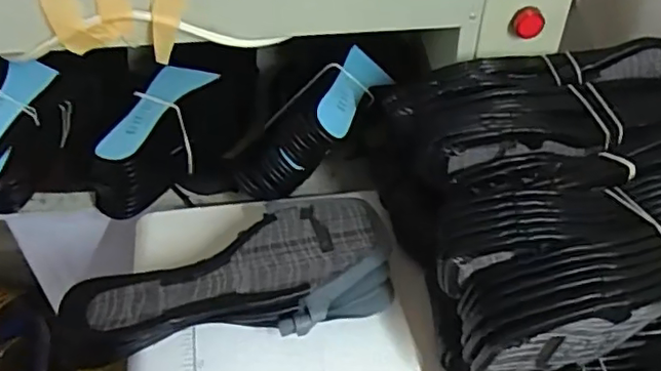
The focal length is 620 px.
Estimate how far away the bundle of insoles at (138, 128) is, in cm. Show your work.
Endpoints: (207, 72), (103, 214)
Real size ~ 20.0 cm
Size in the image = sqrt((207 - 103)**2 + (214 - 72)**2) = 176 px
Depth = focal length * real size / size in the image = 620 * 20.0 / 176 = 70.5 cm
